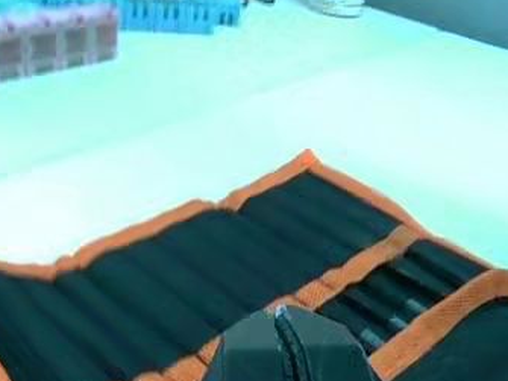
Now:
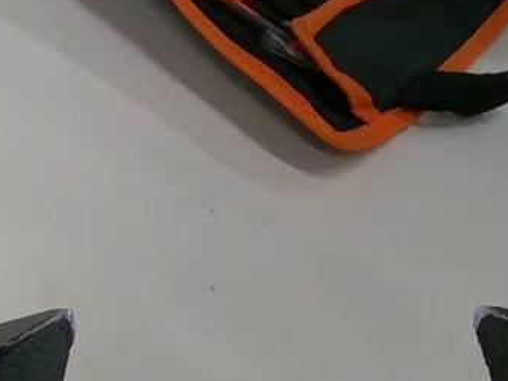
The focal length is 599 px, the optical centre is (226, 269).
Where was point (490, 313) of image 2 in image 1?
on the gripper
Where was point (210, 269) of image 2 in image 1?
out of view
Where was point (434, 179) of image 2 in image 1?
out of view
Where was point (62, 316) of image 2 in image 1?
out of view
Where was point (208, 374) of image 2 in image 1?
out of view
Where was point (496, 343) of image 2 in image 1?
on the gripper
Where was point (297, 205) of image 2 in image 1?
out of view
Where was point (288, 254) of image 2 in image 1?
out of view
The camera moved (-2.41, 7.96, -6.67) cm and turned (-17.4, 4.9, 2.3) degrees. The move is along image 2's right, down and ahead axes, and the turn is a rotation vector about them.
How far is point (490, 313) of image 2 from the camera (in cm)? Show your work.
Same point in image 1: it moves with the camera, so can't triangulate
Depth ≈ 9.7 cm
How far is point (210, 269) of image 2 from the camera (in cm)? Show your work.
Same point in image 1: out of view, so can't triangulate
Depth ≈ 16.3 cm
